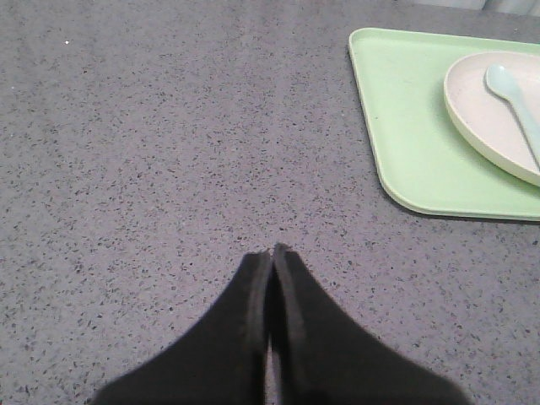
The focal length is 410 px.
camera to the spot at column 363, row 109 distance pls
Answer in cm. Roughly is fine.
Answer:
39 centimeters.
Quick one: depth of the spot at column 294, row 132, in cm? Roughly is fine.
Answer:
37 centimeters.
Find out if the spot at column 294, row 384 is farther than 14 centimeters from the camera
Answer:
Nope.
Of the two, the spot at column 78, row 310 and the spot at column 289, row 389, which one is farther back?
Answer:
The spot at column 78, row 310.
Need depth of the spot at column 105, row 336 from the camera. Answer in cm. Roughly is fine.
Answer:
24 centimeters.
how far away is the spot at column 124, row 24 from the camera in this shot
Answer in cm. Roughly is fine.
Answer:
45 centimeters.
